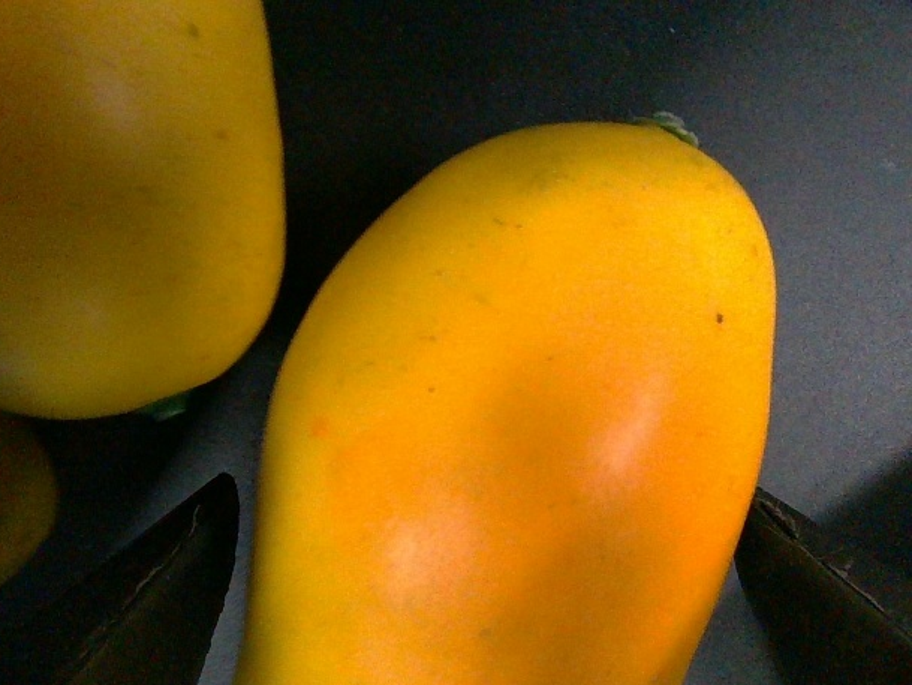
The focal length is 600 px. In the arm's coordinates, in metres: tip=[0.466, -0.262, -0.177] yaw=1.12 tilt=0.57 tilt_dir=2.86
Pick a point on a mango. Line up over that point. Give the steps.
Mango: at (523, 435)
Going straight down, the gripper lands at: (480, 500)
Error right in the image ≈ 0.005 m
Error up in the image ≈ 0.013 m
Image right, in the arm's axes = (cos(yaw), sin(yaw)) = (cos(1.12), sin(1.12)) = (0.436, 0.900)
Image up, in the arm's axes = (-sin(yaw), cos(yaw)) = (-0.900, 0.436)
Move = error right · image right + error up · image up = 0.005 · (0.436, 0.900) + 0.013 · (-0.900, 0.436) = (-0.010, 0.010) m
Target = tip + move = (0.466, -0.262) + (-0.010, 0.010) = (0.456, -0.252) m
Length of the move = √((-0.010)² + 0.010²) = 0.014 m
Lined up to begin with (within 0.02 m)? 0.014 < 0.02, so yes
